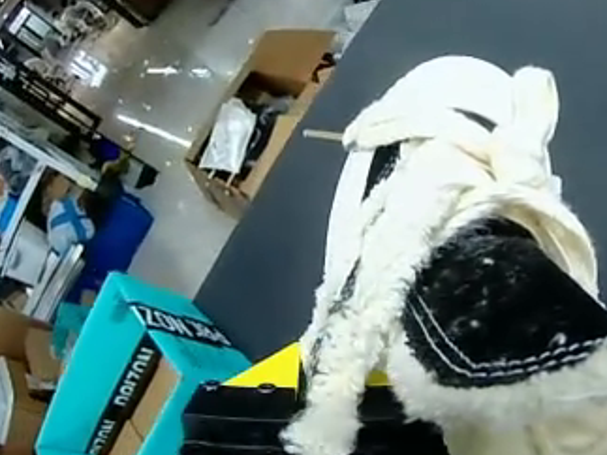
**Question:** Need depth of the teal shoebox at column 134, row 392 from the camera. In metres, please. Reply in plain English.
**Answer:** From the lens, the teal shoebox at column 134, row 392 is about 0.53 m away.

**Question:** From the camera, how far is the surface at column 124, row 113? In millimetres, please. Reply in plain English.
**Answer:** In this image, the depth of the surface at column 124, row 113 is roughly 3135 mm.

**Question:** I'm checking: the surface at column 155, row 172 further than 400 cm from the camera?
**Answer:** No.

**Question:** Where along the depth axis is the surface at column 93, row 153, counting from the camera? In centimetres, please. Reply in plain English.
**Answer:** The surface at column 93, row 153 lies at roughly 261 cm from the camera.

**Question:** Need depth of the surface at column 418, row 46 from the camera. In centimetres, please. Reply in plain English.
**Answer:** In this image, the depth of the surface at column 418, row 46 is roughly 50 cm.

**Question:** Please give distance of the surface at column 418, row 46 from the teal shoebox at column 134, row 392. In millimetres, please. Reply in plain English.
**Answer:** From the surface at column 418, row 46 to the teal shoebox at column 134, row 392 it is 655 mm.

